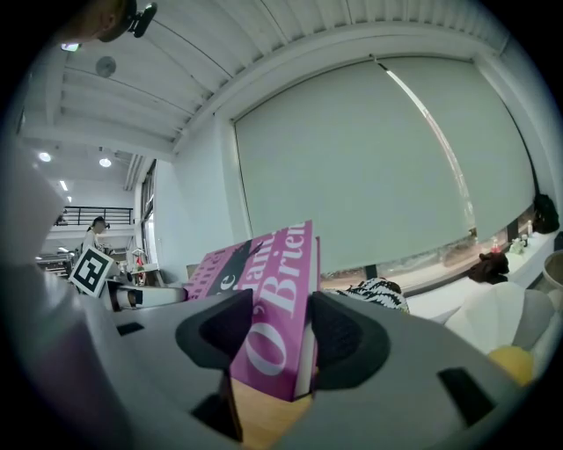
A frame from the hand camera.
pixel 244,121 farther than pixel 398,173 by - 21.4 inches
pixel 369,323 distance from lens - 2.0 inches
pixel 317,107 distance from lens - 35.0 inches
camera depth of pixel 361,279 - 35.2 inches
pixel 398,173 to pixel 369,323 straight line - 40.4 inches
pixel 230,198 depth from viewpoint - 42.0 inches
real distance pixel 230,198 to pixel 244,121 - 37.3 inches
